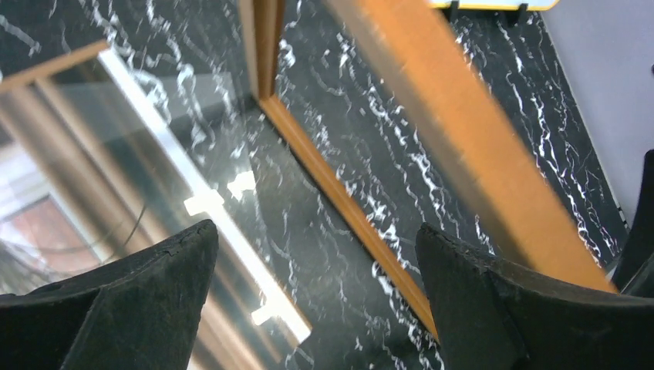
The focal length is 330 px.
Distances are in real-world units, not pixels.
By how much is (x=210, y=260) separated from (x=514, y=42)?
680 millimetres

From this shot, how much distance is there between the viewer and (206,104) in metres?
0.394

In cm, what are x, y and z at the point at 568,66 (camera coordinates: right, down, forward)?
(50.1, -24.6, 66.5)

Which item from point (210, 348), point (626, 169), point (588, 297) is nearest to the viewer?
point (588, 297)

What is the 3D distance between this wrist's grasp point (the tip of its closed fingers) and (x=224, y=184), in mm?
266

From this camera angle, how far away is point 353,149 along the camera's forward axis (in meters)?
0.457

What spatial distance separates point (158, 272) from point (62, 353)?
3.5 centimetres

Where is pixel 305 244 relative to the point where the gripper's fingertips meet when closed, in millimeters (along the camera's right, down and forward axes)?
(-17, 52, 268)

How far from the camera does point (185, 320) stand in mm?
114

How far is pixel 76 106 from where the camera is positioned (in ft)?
1.119

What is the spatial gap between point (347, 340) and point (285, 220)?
172 mm

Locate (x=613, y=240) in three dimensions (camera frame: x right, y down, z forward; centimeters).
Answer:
(56.3, 10.1, 63.3)

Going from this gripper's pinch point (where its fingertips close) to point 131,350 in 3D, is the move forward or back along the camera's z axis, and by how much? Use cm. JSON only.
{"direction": "back", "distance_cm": 6.7}

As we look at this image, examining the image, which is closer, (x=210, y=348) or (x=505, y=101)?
(x=210, y=348)

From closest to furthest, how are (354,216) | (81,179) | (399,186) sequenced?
(81,179), (354,216), (399,186)

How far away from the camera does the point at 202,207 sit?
0.375 m

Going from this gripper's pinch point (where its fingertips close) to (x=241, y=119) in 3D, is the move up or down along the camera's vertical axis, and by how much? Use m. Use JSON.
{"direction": "up", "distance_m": 0.102}

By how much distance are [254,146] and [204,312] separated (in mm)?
198

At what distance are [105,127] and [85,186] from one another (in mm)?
64

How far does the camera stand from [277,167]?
41.5 cm

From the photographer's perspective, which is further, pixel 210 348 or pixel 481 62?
pixel 481 62

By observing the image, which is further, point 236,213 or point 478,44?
point 478,44

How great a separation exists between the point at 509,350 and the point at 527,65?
68.0cm

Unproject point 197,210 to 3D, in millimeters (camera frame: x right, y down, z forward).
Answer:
(-138, 25, 373)

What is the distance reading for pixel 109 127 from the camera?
0.350 m

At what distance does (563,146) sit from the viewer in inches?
24.18

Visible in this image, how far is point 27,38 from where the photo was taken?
1.105ft
